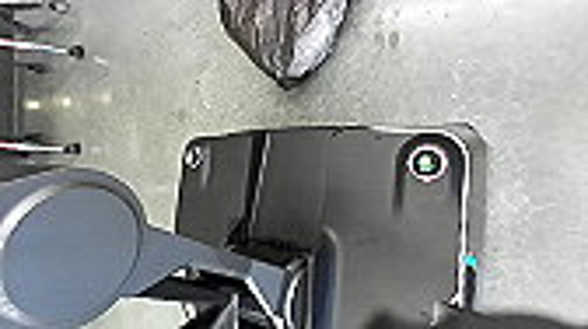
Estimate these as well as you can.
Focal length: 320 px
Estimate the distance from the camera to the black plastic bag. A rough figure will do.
Around 777 mm.

